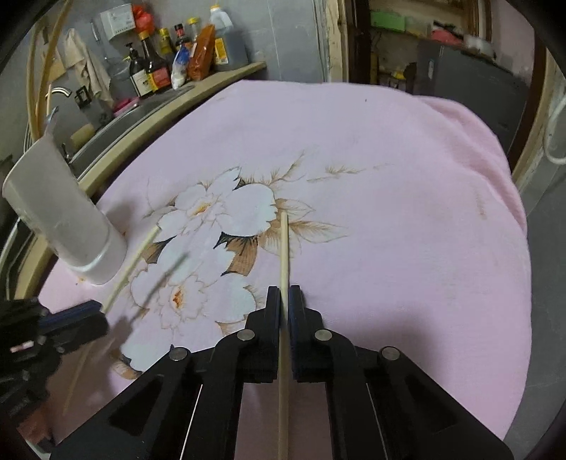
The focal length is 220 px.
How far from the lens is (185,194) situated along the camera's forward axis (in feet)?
0.61

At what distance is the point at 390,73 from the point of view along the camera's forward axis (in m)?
1.19

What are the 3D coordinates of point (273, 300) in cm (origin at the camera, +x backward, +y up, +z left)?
(-10.7, -3.2, 0.3)

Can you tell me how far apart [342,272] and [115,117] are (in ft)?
3.01

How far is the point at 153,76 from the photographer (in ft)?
1.59

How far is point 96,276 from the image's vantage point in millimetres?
138

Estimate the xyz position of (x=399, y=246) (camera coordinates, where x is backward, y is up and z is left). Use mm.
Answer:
(-126, -7, -77)

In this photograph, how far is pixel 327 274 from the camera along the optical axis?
0.409ft

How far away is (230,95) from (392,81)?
4.958 ft

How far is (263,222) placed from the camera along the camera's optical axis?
15.3 centimetres

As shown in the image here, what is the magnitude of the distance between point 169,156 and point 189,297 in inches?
7.62

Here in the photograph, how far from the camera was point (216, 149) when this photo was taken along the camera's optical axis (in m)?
0.22

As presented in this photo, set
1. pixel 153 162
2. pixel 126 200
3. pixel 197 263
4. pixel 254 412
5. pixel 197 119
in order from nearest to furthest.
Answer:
1. pixel 254 412
2. pixel 197 263
3. pixel 126 200
4. pixel 153 162
5. pixel 197 119

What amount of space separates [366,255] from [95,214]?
0.22 meters

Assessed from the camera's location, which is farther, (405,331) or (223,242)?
(223,242)

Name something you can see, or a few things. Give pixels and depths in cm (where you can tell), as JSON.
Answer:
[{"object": "holder", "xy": [64, 212]}, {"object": "sink", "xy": [116, 116], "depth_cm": 54.9}]

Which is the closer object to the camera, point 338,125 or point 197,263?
point 197,263

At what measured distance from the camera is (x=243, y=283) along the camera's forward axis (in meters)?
0.13
